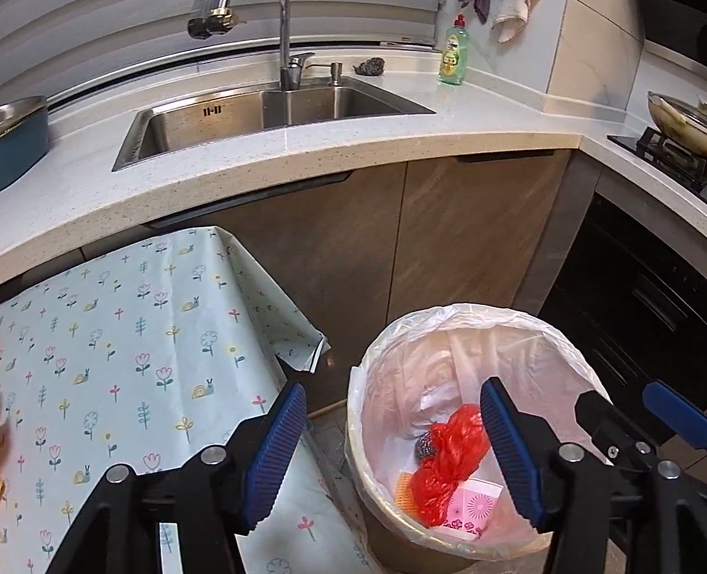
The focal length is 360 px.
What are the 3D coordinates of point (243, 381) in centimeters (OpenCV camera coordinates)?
(-8.7, 7.3, 26.2)

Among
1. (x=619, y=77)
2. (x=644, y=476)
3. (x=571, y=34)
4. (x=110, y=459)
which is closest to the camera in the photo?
(x=644, y=476)

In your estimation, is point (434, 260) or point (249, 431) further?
point (434, 260)

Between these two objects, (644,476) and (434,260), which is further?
(434,260)

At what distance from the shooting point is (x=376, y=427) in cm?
36.1

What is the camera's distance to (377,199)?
1.839ft

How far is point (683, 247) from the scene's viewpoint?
1.684ft

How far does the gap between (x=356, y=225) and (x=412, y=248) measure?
154mm

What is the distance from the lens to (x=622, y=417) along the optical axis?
10.8cm

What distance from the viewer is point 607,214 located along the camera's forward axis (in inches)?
27.05

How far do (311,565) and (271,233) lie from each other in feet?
1.42

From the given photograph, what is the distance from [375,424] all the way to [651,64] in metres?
1.44

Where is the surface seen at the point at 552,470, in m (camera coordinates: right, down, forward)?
(0.047, 0.045, 0.068)

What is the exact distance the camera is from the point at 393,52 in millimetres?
925

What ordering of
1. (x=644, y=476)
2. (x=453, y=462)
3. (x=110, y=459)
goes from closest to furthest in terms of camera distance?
(x=644, y=476) < (x=110, y=459) < (x=453, y=462)

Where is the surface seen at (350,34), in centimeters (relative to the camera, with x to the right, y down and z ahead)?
(-3.1, -76.6, 88.1)

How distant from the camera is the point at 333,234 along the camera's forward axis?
1.865 ft

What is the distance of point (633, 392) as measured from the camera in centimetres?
72.2

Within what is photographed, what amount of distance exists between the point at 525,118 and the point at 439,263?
0.40 metres

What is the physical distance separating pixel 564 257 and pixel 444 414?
0.68 meters

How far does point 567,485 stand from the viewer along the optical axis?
0.06 metres

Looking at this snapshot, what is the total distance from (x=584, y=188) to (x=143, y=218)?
3.007 ft
